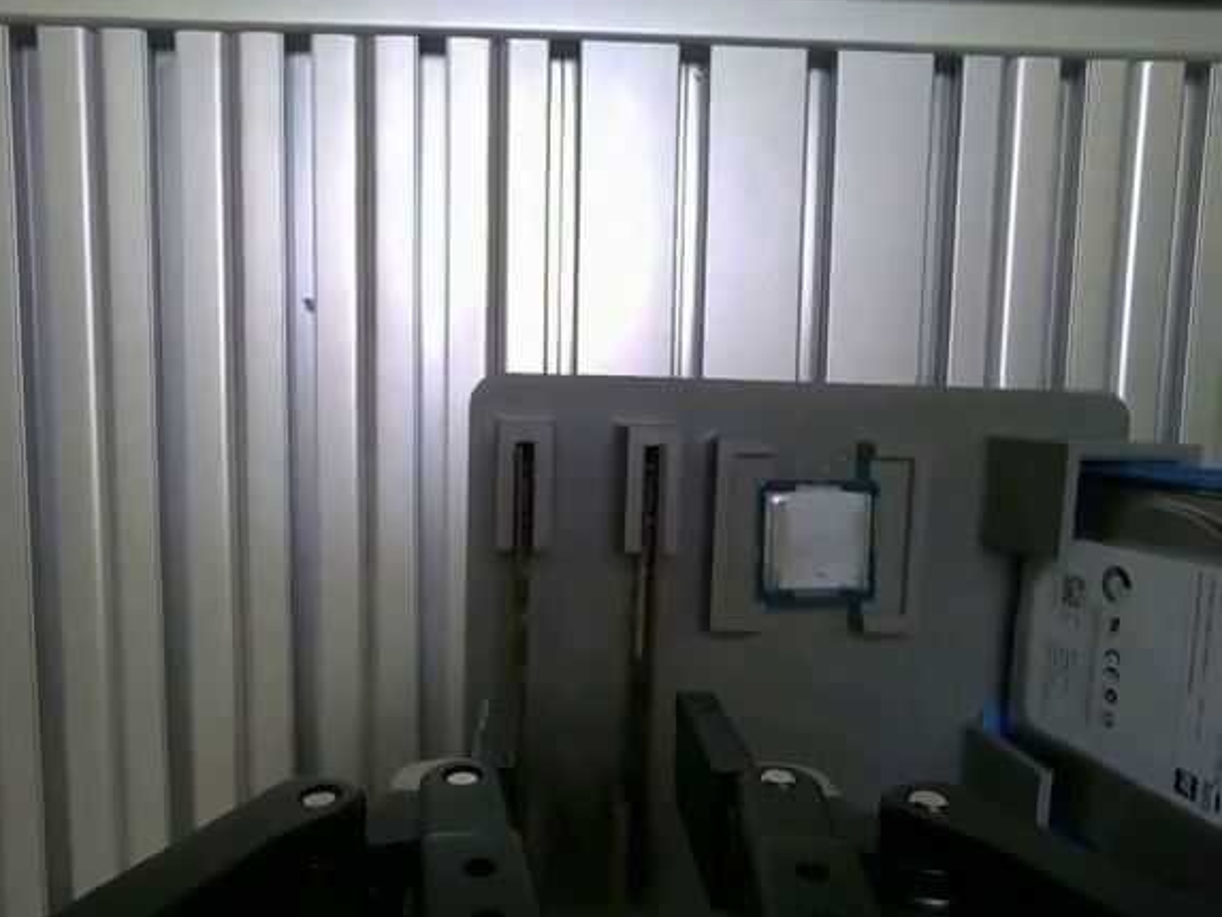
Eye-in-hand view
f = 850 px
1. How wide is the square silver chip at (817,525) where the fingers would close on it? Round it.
3 cm
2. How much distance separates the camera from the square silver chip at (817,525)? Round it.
25 cm
